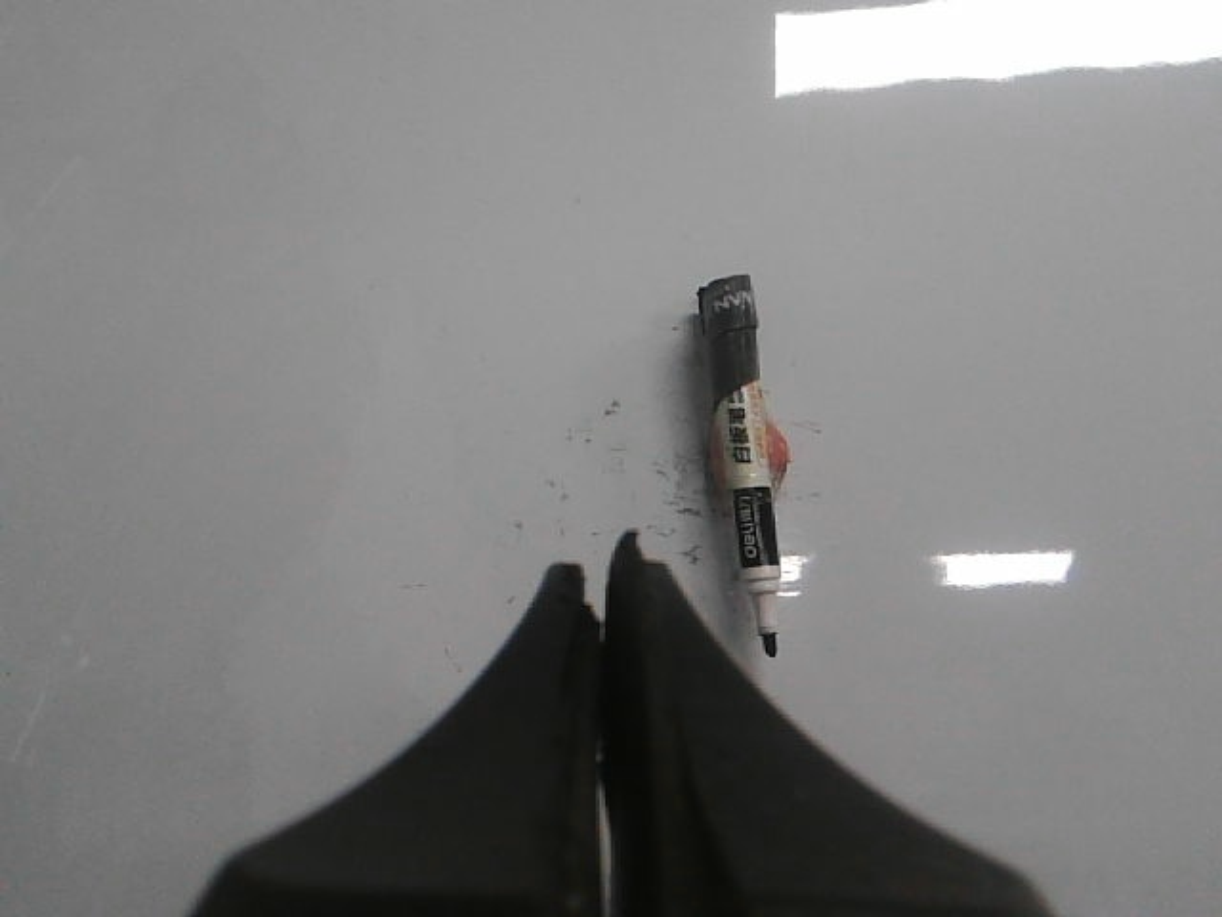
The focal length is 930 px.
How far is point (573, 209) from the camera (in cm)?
38.8
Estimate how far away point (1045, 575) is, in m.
0.34
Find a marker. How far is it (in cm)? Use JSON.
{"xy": [743, 469], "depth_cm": 33.1}
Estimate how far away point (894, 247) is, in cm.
37.5
